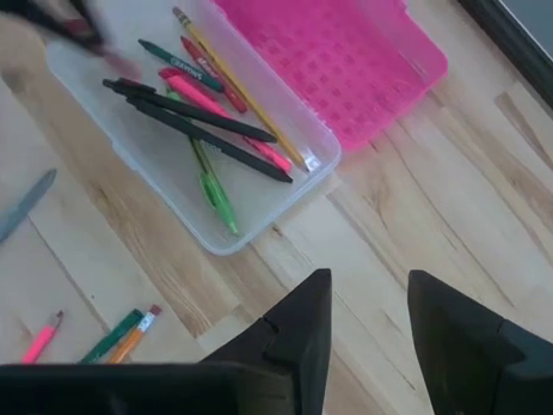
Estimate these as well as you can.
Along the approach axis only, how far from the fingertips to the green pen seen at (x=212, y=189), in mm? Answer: Something like 207 mm.
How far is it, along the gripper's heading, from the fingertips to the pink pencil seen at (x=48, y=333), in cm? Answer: Roughly 13.8 cm ahead of the tips.
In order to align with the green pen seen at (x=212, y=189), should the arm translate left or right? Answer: For the green pen seen at (x=212, y=189), it's left.
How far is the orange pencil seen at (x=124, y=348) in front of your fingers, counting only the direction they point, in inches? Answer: The orange pencil seen at (x=124, y=348) is 5.5 in ahead.
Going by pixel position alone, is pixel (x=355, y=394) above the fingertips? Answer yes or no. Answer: No.
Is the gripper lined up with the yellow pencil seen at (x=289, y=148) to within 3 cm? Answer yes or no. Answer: No.
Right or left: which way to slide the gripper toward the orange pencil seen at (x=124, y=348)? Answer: Left.
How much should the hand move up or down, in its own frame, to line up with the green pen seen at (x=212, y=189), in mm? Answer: The TCP, moving up or down in gripper coordinates to center on the green pen seen at (x=212, y=189), needs to go 32 mm down.
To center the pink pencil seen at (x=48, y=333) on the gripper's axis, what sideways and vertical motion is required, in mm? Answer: The sideways and vertical offset from the gripper's axis to the pink pencil seen at (x=48, y=333) is 221 mm left and 121 mm down.
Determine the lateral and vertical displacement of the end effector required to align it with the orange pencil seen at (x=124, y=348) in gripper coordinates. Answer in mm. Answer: Aligning the claw with the orange pencil seen at (x=124, y=348) in the end effector's frame takes 168 mm left and 135 mm down.
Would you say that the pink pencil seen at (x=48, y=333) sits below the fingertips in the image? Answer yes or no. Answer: Yes.
